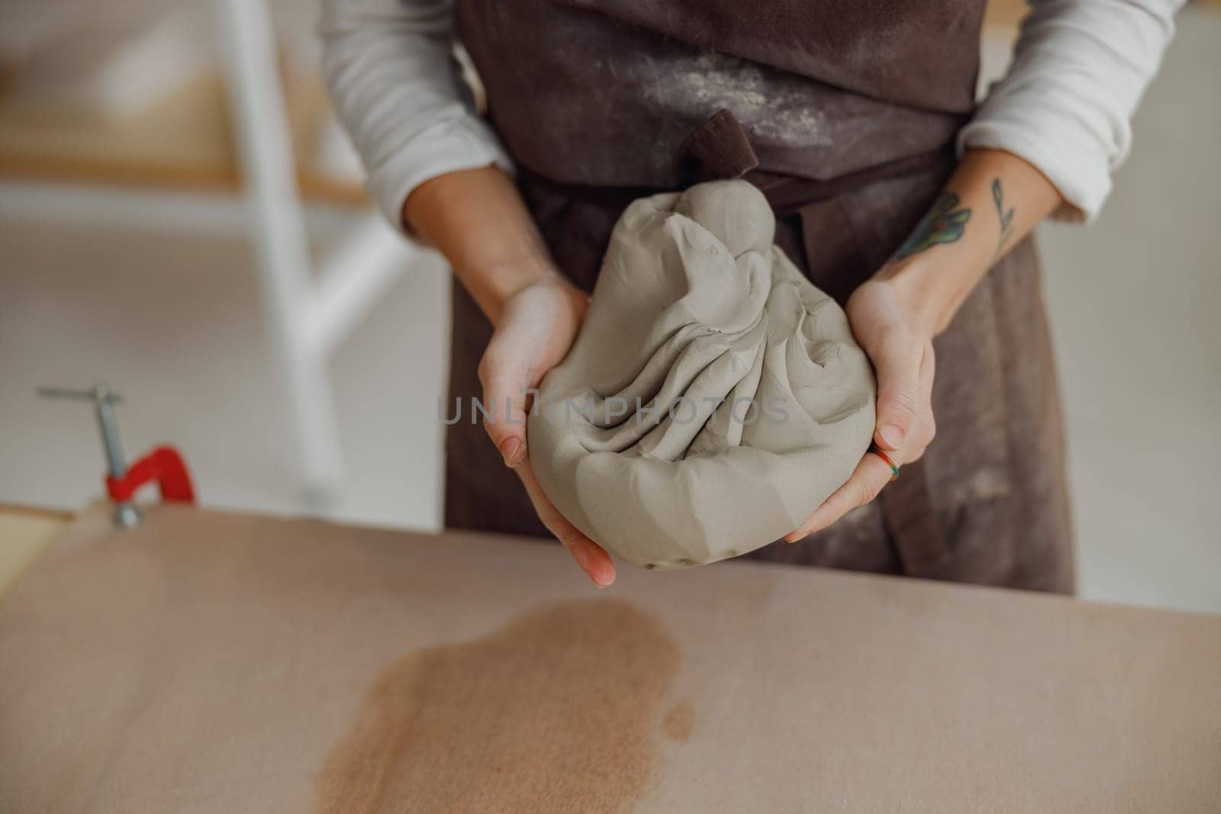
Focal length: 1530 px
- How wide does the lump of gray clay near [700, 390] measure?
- 21.4 cm.
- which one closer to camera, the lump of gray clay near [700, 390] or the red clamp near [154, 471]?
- The lump of gray clay.
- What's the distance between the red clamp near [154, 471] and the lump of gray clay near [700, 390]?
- 40.8 cm.
